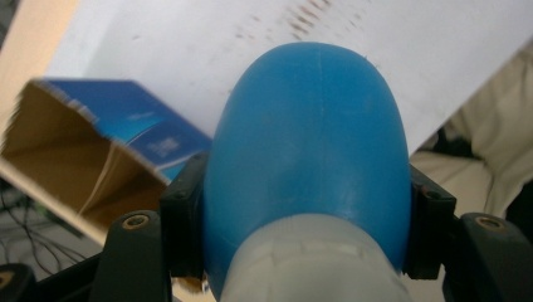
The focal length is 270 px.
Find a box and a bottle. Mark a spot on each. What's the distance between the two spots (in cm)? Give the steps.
Box: at (94, 151), depth ≈ 37.6 cm
Bottle: at (308, 156), depth ≈ 7.1 cm
Offset across the image ≈ 24.9 cm
Depth offset = 37.6 - 7.1 = 30.5 cm
Straight-line distance = √(offset across the image² + depth offset²) = √(24.9² + 30.5²) = 39.4 cm
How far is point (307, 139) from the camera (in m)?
0.07
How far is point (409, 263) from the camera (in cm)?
8.0
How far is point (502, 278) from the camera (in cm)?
5.1
